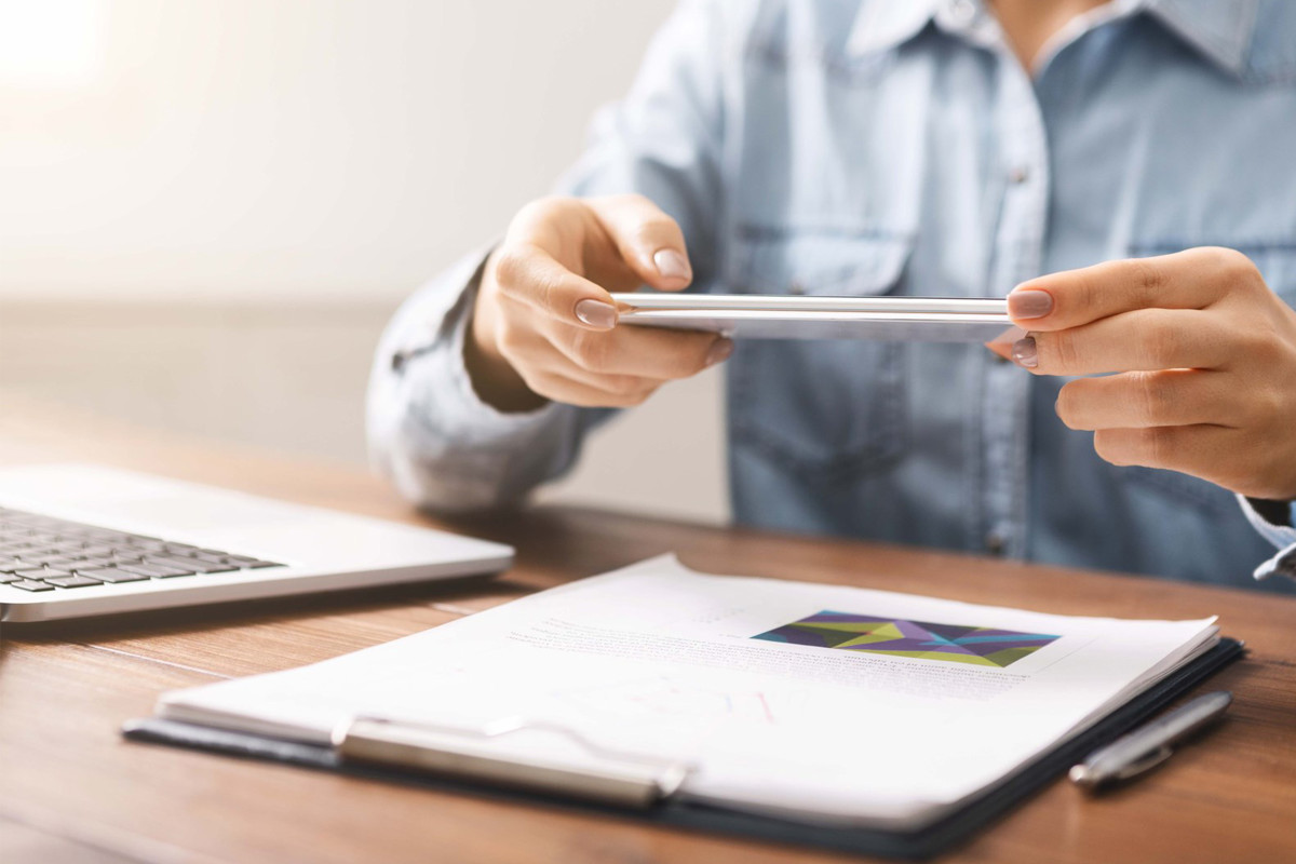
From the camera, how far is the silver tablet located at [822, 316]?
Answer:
0.617 metres
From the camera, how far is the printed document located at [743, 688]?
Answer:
0.546 metres
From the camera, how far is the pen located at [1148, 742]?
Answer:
0.524 metres
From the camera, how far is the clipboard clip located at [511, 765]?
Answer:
0.484 metres
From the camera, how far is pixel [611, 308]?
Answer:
0.682 metres
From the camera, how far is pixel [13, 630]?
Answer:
0.625 metres
